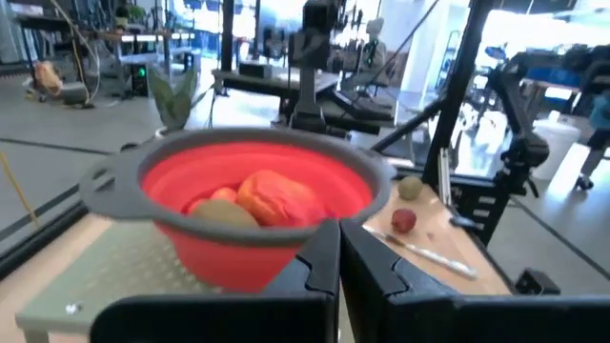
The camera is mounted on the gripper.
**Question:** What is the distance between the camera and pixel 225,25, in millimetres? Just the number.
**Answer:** 1293

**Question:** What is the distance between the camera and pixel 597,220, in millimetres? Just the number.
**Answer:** 2893

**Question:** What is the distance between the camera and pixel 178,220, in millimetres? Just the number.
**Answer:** 167

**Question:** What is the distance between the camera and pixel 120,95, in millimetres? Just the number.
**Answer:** 4940

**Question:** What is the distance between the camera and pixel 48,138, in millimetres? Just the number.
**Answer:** 3118

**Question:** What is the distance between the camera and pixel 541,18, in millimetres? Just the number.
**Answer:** 4093

